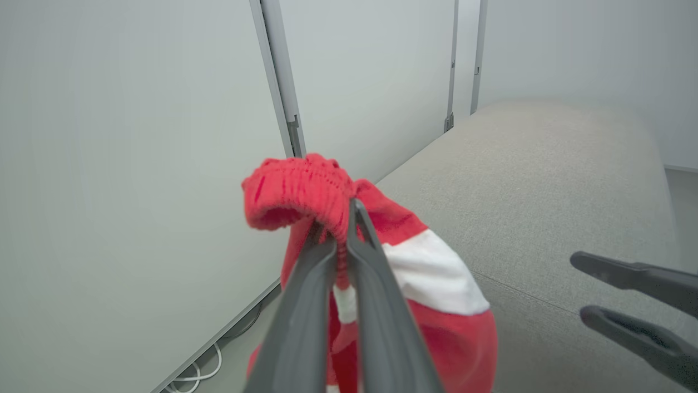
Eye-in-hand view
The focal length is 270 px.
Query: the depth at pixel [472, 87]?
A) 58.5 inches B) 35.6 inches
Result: A)
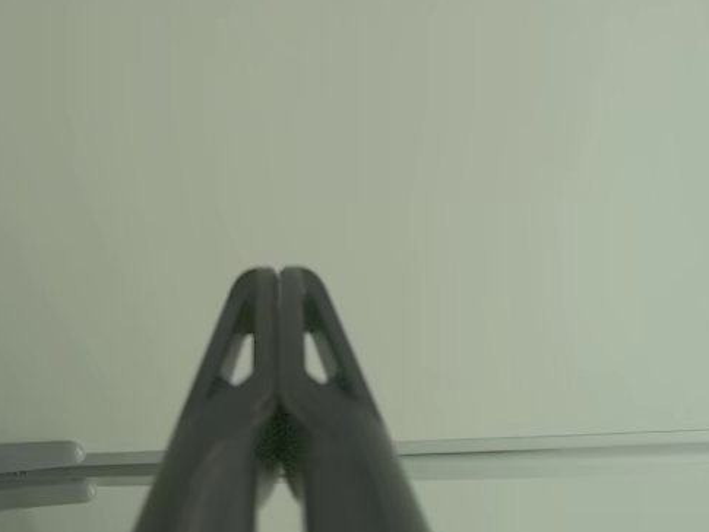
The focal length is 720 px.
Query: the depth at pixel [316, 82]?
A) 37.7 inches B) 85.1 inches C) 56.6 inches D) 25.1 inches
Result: D)
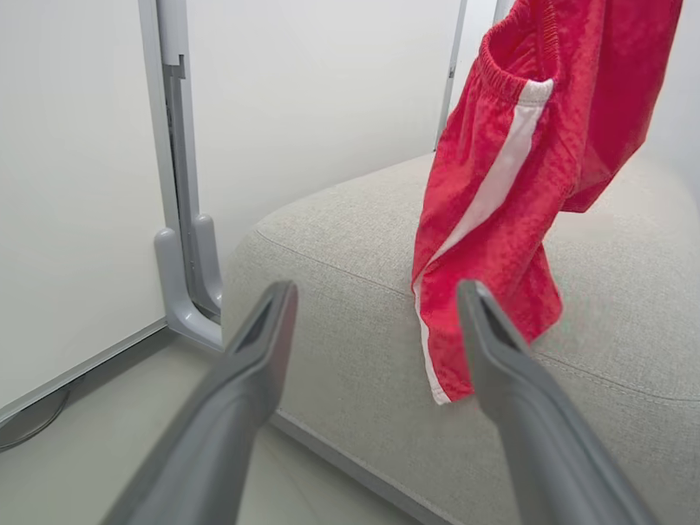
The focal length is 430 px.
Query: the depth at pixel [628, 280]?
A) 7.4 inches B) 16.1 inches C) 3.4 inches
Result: B)
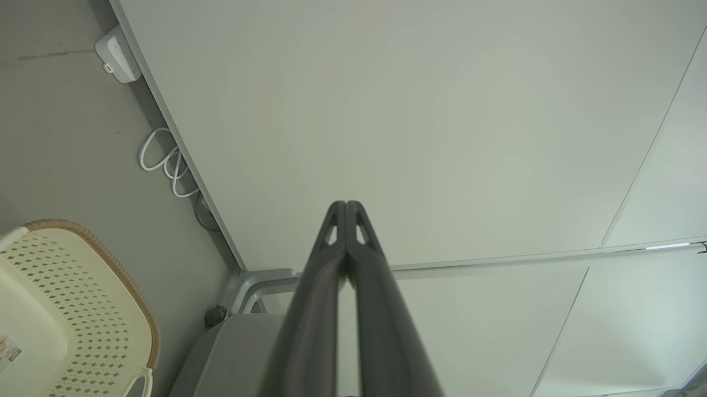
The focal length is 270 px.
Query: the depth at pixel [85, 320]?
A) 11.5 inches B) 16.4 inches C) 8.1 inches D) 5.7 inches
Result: B)
